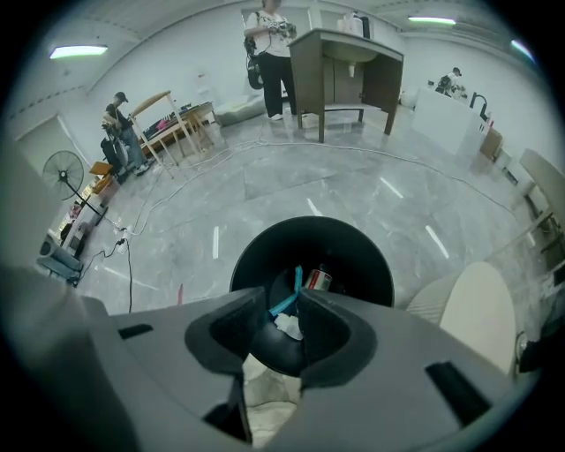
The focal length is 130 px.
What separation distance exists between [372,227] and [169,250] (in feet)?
2.91

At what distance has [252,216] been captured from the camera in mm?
555

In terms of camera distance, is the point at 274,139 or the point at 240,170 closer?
the point at 240,170

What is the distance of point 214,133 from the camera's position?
1.58m

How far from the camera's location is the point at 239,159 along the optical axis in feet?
2.93

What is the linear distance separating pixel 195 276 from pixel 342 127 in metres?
1.53

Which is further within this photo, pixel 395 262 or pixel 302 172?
pixel 302 172

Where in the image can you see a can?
(320, 280)

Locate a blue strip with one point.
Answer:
[298, 279]

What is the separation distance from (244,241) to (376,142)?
115.1 cm

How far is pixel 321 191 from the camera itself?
22.63 inches

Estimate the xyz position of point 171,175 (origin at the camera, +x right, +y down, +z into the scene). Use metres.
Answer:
(-1.021, -0.453, 0.999)

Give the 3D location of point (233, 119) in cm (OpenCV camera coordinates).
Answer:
(-71.5, -157.6, 165.0)

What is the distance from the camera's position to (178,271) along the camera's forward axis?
45.8 centimetres

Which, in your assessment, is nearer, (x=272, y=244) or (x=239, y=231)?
(x=272, y=244)

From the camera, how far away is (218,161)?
3.137ft

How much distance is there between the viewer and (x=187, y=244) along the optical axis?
0.53m

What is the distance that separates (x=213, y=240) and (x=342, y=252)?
48.8 cm

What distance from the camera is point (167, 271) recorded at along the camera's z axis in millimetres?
464

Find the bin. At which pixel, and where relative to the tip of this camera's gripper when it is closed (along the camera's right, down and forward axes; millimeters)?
(257, 257), offset (-34, 6, 119)
